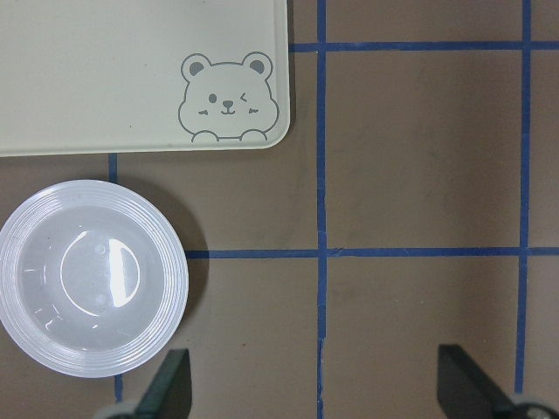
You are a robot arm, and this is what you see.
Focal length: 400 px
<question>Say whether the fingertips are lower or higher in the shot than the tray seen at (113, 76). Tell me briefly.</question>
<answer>In the shot, the fingertips appear lower than the tray seen at (113, 76).</answer>
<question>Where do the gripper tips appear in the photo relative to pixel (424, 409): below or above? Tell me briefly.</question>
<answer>The gripper tips appear above pixel (424, 409) in the photo.</answer>
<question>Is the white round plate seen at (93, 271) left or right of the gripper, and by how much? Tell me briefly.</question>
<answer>23.5 centimetres to the left or so.</answer>
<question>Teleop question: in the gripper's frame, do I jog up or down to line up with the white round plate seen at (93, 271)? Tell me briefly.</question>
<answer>You'd move down.</answer>
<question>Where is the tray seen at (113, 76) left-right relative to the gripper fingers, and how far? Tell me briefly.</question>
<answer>It's 20.7 centimetres to the left.</answer>
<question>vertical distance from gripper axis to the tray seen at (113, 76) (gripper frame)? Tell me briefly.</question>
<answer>18.3 centimetres up relative to the gripper axis.</answer>
